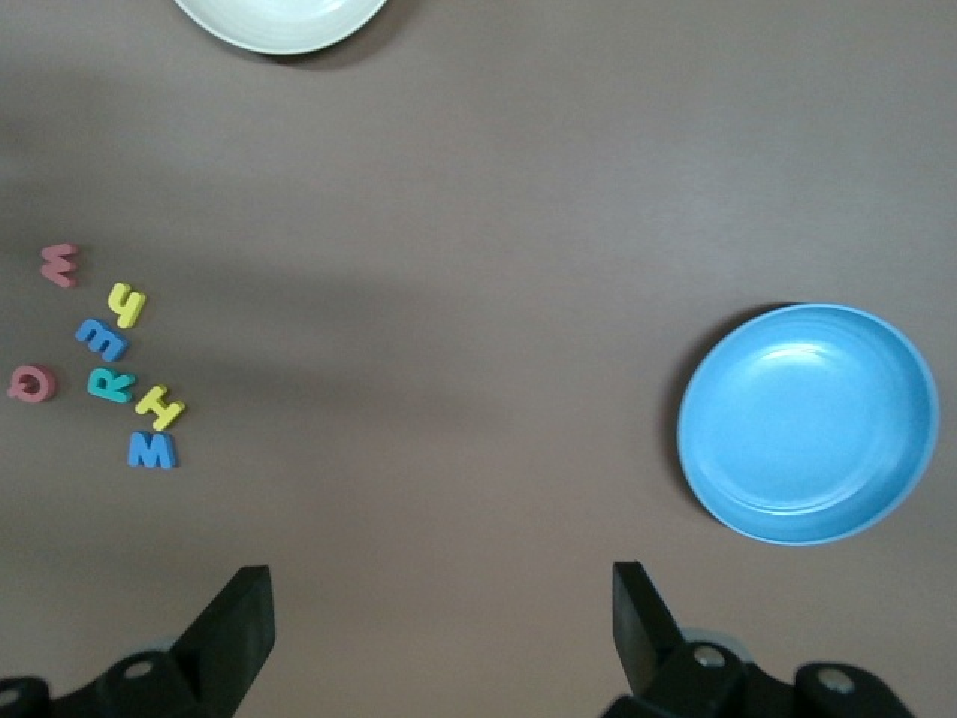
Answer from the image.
In the gripper's forward direction, the gap from the tips to the blue letter @ (151, 449) measures 33 cm.
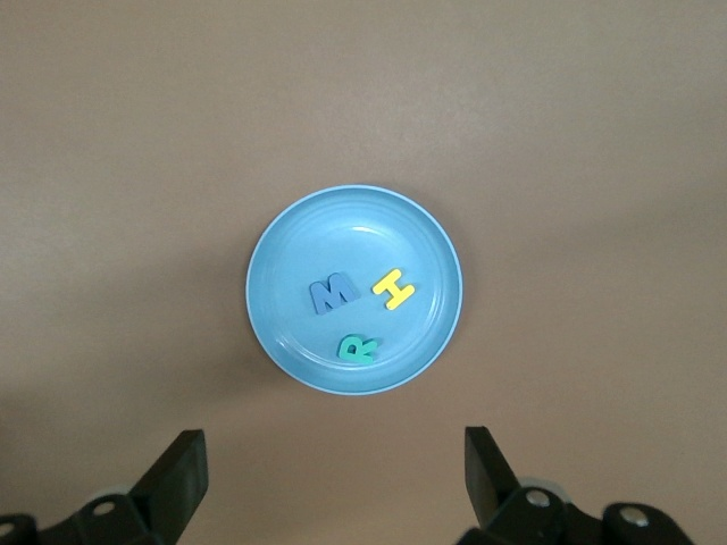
In the gripper's forward direction, the gap from the tips to the blue plate @ (322, 323) measures 26 cm.
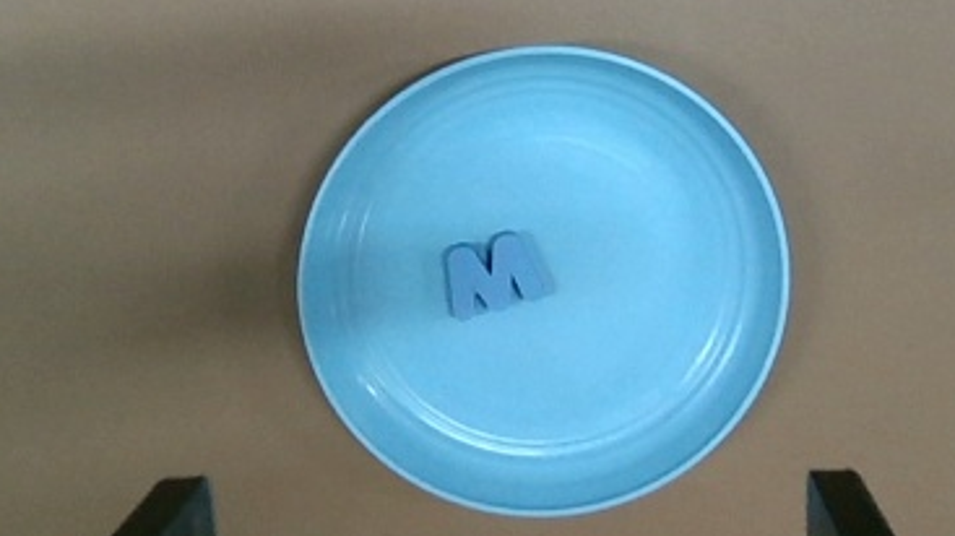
In the gripper's forward direction, the gap from the tips to the blue plate @ (542, 261) measures 26 cm.
